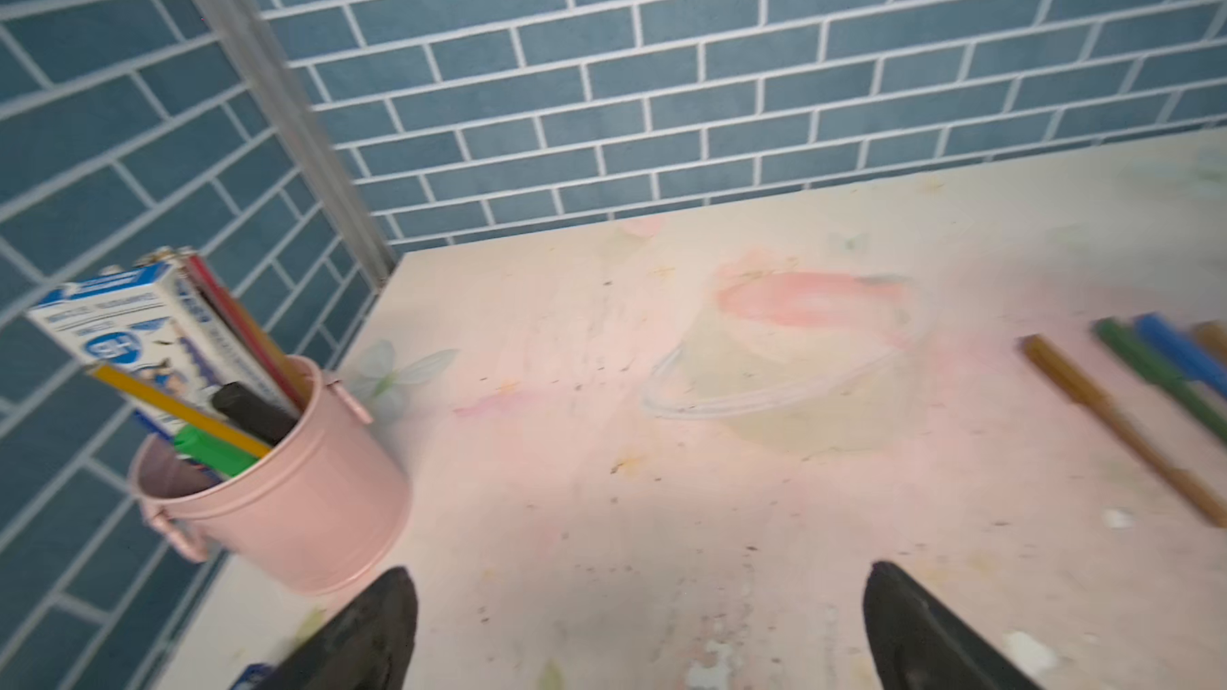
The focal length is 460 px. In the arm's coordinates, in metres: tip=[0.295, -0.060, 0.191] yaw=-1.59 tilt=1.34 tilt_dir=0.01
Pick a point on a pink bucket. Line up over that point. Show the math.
Pink bucket: at (296, 510)
Going straight down, the gripper lands: below the picture
Error right in the picture ≈ -0.208 m
Error up in the picture ≈ 0.087 m
Picture right, in the arm's axes = (cos(yaw), sin(yaw)) = (cos(-1.59), sin(-1.59)) = (-0.019, -1.000)
Picture up, in the arm's axes = (-sin(yaw), cos(yaw)) = (1.000, -0.019)
Move = error right × picture right + error up × picture up = -0.208 × (-0.019, -1.000) + 0.087 × (1.000, -0.019) = (0.091, 0.206) m
Goal = tip + move = (0.295, -0.060) + (0.091, 0.206) = (0.386, 0.146) m
Distance to move = √(0.091² + 0.206²) = 0.225 m
Lined up to begin with (within 0.02 m)? 0.225 ≥ 0.02, so no
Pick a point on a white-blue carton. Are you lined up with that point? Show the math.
White-blue carton: at (121, 325)
Going straight down, the gripper lands: below the picture
Error right in the picture ≈ -0.242 m
Error up in the picture ≈ 0.117 m
Picture right, in the arm's axes = (cos(yaw), sin(yaw)) = (cos(-1.59), sin(-1.59)) = (-0.019, -1.000)
Picture up, in the arm's axes = (-sin(yaw), cos(yaw)) = (1.000, -0.019)
Move = error right × picture right + error up × picture up = -0.242 × (-0.019, -1.000) + 0.117 × (1.000, -0.019) = (0.122, 0.240) m
Goal = tip + move = (0.295, -0.060) + (0.122, 0.240) = (0.417, 0.180) m
Distance to move = √(0.122² + 0.240²) = 0.269 m
Lined up (within 0.02 m)? 0.269 ≥ 0.02, so no
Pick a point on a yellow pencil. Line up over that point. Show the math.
Yellow pencil: at (178, 411)
Going straight down, the gripper lands: below the picture
Error right in the picture ≈ -0.228 m
Error up in the picture ≈ 0.098 m
Picture right, in the arm's axes = (cos(yaw), sin(yaw)) = (cos(-1.59), sin(-1.59)) = (-0.019, -1.000)
Picture up, in the arm's axes = (-sin(yaw), cos(yaw)) = (1.000, -0.019)
Move = error right × picture right + error up × picture up = -0.228 × (-0.019, -1.000) + 0.098 × (1.000, -0.019) = (0.102, 0.226) m
Goal = tip + move = (0.295, -0.060) + (0.102, 0.226) = (0.397, 0.166) m
Distance to move = √(0.102² + 0.226²) = 0.248 m
Lined up to begin with (within 0.02 m)? 0.248 ≥ 0.02, so no
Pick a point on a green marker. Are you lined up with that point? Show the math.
Green marker: at (212, 450)
Going straight down, the gripper lands: below the picture
Error right in the picture ≈ -0.226 m
Error up in the picture ≈ 0.094 m
Picture right, in the arm's axes = (cos(yaw), sin(yaw)) = (cos(-1.59), sin(-1.59)) = (-0.019, -1.000)
Picture up, in the arm's axes = (-sin(yaw), cos(yaw)) = (1.000, -0.019)
Move = error right × picture right + error up × picture up = -0.226 × (-0.019, -1.000) + 0.094 × (1.000, -0.019) = (0.098, 0.224) m
Goal = tip + move = (0.295, -0.060) + (0.098, 0.224) = (0.393, 0.164) m
Distance to move = √(0.098² + 0.224²) = 0.244 m
Lined up (within 0.02 m)? 0.244 ≥ 0.02, so no
